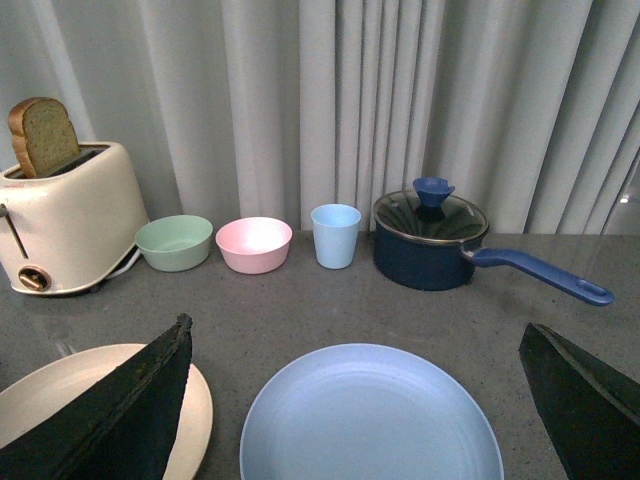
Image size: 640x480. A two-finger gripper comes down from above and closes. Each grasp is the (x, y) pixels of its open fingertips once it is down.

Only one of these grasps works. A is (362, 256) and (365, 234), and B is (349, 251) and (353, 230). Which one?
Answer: B

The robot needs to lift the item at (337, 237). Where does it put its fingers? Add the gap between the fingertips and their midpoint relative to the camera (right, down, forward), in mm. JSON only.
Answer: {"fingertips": [[305, 239], [364, 242]], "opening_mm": 88, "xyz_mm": [22, -6, 598]}

